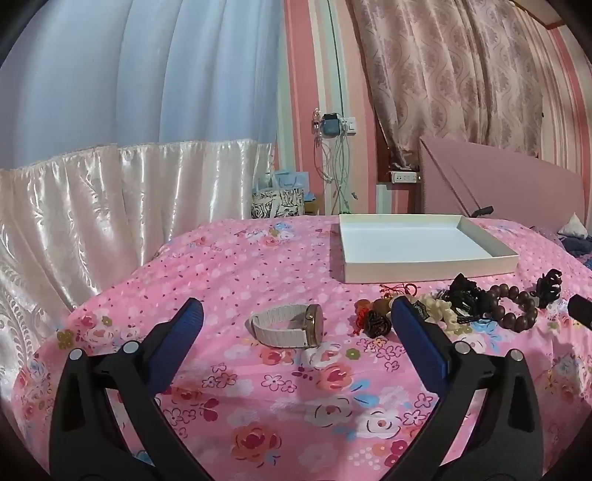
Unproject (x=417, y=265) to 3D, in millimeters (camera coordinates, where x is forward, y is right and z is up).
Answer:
(284, 168, -42)

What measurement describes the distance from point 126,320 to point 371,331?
29.8 centimetres

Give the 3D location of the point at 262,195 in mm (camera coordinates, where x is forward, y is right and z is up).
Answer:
(846, -125, 153)

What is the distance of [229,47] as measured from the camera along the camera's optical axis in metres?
0.528

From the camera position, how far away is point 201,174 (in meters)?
0.601

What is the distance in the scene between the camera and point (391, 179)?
1.125m

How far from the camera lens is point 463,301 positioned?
0.714 feet

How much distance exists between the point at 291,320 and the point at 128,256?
32.2 centimetres

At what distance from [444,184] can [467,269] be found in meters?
0.931

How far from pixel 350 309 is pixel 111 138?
18.16 inches

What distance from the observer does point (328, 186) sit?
1.220m

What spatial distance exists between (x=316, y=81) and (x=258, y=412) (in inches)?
52.06

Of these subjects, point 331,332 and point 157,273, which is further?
point 157,273

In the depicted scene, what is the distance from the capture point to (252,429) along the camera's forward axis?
120 millimetres

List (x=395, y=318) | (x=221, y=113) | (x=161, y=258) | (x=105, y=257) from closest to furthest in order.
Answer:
1. (x=395, y=318)
2. (x=105, y=257)
3. (x=161, y=258)
4. (x=221, y=113)

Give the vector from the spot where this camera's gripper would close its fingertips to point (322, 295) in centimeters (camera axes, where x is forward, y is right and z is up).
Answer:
(15.7, 3.5, -4.3)

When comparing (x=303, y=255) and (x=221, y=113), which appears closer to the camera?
(x=303, y=255)

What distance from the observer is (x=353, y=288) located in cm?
29.8

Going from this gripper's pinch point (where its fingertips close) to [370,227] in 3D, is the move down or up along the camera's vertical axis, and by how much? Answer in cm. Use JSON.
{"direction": "up", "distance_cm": 5.4}

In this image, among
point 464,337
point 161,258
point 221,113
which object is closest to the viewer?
point 464,337

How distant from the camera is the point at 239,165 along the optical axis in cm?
68.2

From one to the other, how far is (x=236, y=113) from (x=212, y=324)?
63.5 cm

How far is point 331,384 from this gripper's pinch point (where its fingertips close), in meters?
0.098

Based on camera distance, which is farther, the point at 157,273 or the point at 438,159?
the point at 438,159

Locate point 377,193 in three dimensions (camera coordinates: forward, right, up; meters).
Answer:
(1.187, 0.451, 0.231)

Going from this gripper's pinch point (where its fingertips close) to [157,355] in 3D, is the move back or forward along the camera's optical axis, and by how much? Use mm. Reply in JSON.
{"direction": "back", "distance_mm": 69}

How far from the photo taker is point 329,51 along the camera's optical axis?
0.946 metres
